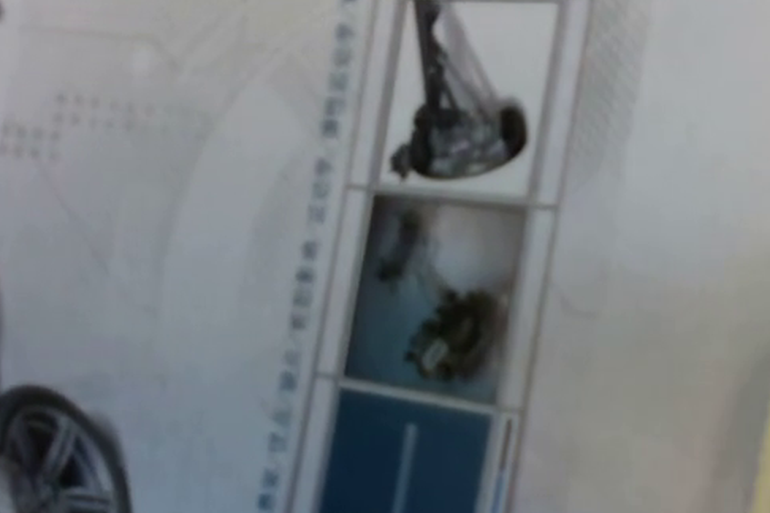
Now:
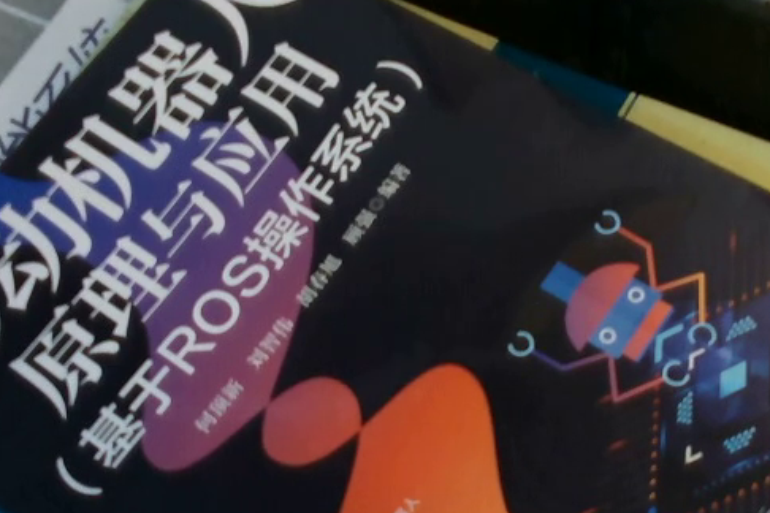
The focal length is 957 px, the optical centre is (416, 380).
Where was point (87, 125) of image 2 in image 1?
out of view
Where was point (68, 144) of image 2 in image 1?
out of view
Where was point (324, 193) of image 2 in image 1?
out of view
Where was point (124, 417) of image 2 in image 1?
out of view
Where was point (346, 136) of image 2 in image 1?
out of view
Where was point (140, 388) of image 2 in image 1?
out of view
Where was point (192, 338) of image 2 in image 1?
out of view
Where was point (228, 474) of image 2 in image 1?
out of view
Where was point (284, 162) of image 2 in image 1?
out of view
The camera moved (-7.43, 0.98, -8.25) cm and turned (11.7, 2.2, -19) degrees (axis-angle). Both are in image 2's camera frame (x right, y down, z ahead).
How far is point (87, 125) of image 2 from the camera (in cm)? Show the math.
Same point in image 1: out of view, so can't triangulate
Estimated depth ≈ 27.6 cm
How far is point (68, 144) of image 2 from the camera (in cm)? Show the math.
Same point in image 1: out of view, so can't triangulate
Estimated depth ≈ 27.4 cm
